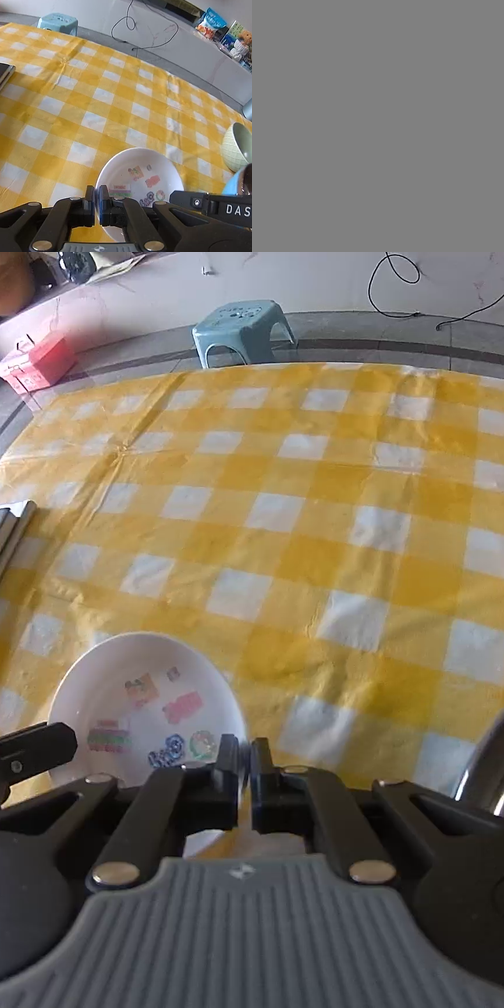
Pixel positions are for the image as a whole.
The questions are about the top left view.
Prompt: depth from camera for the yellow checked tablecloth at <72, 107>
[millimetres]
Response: 260 millimetres

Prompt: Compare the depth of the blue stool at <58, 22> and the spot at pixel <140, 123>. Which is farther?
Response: the blue stool at <58, 22>

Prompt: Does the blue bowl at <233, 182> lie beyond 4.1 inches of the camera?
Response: yes

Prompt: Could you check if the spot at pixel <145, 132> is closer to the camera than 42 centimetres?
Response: yes

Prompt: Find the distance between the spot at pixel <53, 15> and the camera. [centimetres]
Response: 100.3 centimetres

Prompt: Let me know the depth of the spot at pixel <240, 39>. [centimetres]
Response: 133.3 centimetres

